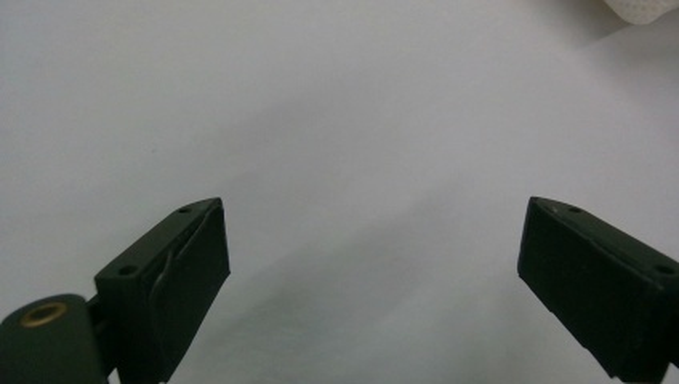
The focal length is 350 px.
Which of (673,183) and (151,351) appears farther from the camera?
(673,183)

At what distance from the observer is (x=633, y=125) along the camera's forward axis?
17.4 cm

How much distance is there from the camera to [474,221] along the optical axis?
151 mm

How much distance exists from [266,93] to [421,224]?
100mm

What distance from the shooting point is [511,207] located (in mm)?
154

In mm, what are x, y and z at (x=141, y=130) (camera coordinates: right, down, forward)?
(-93, -29, 162)

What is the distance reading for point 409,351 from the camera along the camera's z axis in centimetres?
12.8

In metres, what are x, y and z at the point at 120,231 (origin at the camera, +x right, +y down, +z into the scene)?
(-0.090, 0.016, 0.142)

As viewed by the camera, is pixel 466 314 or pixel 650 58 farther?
pixel 650 58

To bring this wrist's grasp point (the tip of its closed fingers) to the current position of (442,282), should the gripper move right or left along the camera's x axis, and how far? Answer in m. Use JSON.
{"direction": "right", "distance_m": 0.032}

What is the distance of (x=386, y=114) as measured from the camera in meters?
0.173

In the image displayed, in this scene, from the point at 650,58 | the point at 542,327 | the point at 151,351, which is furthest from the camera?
the point at 650,58

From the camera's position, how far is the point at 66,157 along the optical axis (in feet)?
0.503

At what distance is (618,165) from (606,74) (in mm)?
58

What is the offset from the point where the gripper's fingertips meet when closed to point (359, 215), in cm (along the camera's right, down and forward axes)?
(-0.1, 0.2, 3.7)

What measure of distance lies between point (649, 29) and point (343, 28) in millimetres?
180

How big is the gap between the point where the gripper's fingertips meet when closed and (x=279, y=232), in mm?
49

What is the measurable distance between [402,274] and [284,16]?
15.6 cm

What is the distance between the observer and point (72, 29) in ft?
0.611

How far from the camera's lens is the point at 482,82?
18.4cm

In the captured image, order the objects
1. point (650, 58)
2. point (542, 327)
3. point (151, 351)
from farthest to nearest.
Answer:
point (650, 58) > point (542, 327) > point (151, 351)

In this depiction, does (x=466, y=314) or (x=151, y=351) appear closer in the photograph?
(x=151, y=351)

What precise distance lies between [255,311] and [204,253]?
0.198ft

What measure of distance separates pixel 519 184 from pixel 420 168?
4.6cm

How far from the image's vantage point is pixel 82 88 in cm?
17.0

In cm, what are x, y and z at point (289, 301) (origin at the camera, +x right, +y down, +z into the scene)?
(-2.0, 4.2, 13.5)

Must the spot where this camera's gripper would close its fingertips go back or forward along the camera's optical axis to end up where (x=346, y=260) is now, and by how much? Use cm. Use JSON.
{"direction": "forward", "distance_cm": 2.9}
